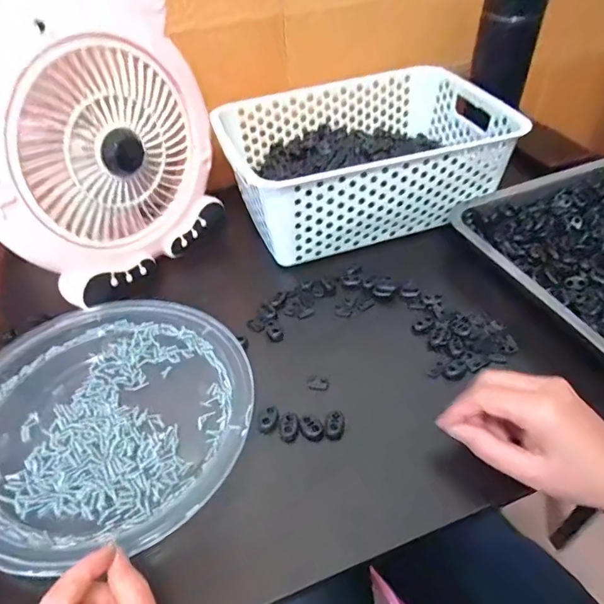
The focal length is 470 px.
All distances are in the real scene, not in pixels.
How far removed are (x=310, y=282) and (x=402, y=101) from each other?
338 millimetres

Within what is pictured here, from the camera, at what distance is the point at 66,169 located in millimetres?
422

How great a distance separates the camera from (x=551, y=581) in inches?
18.55

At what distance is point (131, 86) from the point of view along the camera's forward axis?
1.484 ft

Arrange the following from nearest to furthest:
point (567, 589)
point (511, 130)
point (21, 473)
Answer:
1. point (21, 473)
2. point (567, 589)
3. point (511, 130)

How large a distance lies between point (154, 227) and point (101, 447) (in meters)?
0.25

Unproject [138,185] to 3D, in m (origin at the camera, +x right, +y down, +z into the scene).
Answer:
(-0.166, -0.119, 0.477)

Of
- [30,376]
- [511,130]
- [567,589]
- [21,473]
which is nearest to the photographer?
[21,473]

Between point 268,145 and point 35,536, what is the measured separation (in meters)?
0.50

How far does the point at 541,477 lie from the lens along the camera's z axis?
303 millimetres

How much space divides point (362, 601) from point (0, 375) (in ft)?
1.27

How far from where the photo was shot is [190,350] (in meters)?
0.43

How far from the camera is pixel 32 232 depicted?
0.42m

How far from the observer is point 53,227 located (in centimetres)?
43.1

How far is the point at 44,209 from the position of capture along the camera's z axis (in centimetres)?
42.0

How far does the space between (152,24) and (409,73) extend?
13.75 inches

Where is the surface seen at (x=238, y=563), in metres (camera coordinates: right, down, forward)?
(-0.059, 0.242, 0.433)

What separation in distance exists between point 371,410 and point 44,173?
1.228 feet

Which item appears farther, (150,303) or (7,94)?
(150,303)

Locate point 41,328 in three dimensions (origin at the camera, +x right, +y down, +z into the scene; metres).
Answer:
(-0.250, 0.025, 0.450)

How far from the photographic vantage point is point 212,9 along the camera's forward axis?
0.58 m

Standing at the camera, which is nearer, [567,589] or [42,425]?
[42,425]

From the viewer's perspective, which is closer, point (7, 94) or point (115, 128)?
point (7, 94)
